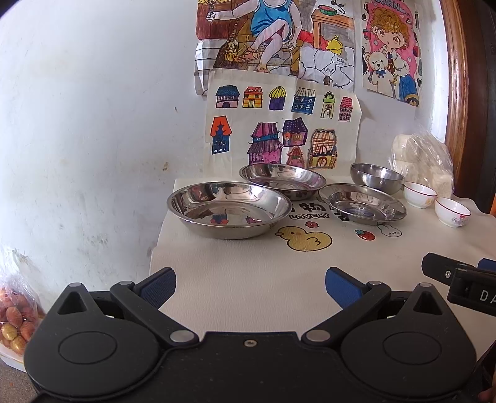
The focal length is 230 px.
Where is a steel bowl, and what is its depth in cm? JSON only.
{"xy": [221, 210], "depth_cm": 32.9}
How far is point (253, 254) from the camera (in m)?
0.256
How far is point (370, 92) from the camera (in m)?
0.485
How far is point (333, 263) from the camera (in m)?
0.243
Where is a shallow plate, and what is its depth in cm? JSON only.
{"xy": [364, 205], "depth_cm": 40.2}
